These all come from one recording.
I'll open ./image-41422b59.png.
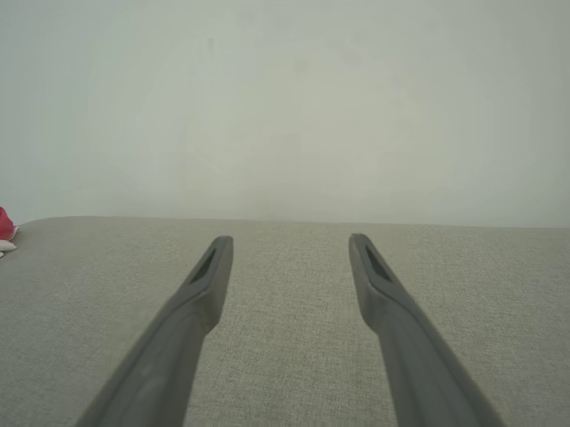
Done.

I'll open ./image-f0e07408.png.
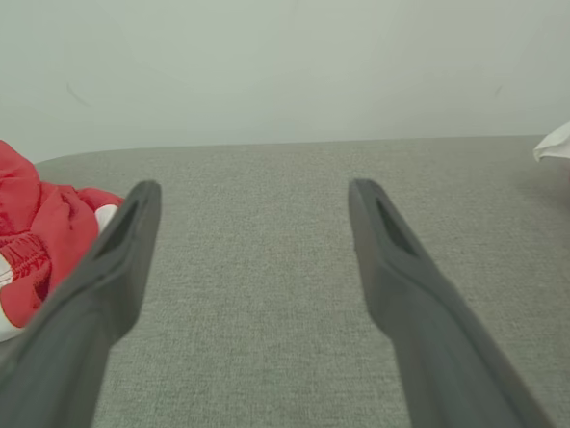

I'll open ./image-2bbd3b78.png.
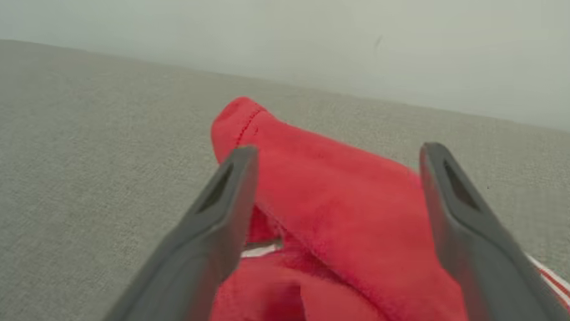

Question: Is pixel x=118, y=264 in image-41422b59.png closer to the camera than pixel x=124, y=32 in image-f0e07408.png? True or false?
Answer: true

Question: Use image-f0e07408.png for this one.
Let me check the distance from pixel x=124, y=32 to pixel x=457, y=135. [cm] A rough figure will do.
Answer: 48

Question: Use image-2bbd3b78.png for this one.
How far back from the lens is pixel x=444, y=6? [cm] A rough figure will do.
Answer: 46

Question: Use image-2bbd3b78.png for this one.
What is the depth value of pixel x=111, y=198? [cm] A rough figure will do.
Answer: 29

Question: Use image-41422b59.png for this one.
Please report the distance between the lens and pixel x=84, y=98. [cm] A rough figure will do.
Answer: 63

